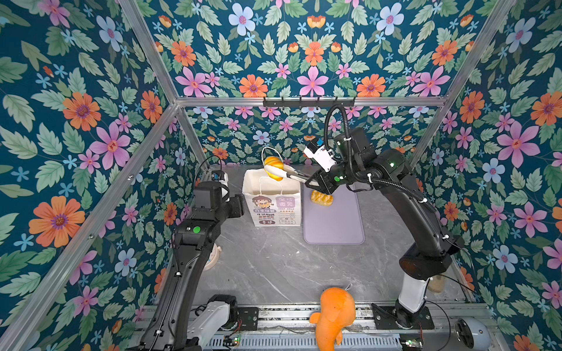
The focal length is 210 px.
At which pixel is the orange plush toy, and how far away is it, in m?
(338, 306), 0.699 m
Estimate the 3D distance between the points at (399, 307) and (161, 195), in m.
0.98
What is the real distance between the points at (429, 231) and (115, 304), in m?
0.92
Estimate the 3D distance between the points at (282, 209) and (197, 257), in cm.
44.9
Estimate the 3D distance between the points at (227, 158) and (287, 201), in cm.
58.8
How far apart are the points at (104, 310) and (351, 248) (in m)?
0.86
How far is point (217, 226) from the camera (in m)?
0.52
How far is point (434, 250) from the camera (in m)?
0.45
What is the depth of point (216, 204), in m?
0.54
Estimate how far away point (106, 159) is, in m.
0.64
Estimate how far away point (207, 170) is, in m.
1.26
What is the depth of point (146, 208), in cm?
81.2
